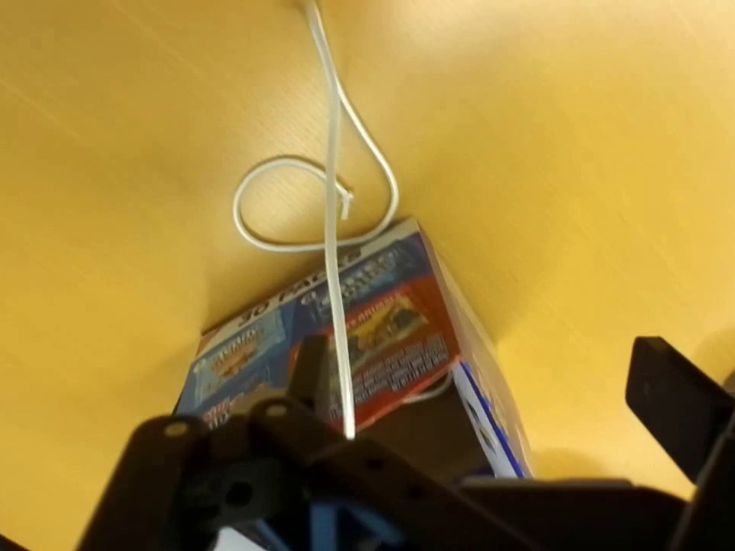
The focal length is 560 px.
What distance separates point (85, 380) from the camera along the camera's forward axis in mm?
573

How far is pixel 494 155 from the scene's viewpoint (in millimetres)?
470

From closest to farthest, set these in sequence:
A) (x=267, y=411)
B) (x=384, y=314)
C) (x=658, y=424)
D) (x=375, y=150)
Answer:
(x=267, y=411), (x=658, y=424), (x=384, y=314), (x=375, y=150)

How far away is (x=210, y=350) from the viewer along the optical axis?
48.7 cm

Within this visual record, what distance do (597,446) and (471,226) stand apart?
324 mm

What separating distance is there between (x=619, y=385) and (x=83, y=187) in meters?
0.56

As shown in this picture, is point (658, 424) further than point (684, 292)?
No

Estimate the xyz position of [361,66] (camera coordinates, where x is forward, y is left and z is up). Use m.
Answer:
(0.434, 0.004, 0.161)

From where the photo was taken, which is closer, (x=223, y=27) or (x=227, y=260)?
(x=223, y=27)

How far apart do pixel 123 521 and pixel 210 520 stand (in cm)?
3.0

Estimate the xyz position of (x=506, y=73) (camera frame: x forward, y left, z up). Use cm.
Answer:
(43.8, -10.9, 15.8)

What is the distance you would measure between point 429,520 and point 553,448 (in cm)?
61.6

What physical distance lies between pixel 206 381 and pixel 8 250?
0.731 feet

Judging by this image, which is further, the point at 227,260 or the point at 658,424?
the point at 227,260

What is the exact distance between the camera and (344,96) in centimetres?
44.1

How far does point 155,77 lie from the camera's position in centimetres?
43.6

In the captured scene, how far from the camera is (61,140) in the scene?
18.01 inches

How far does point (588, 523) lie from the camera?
86mm

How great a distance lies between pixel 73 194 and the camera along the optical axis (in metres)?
0.48

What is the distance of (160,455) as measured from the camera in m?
0.10

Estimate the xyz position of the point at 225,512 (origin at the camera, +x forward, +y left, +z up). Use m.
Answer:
(0.113, 0.029, -0.048)

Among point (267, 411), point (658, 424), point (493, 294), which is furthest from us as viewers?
point (493, 294)

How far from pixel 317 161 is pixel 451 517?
0.42 metres
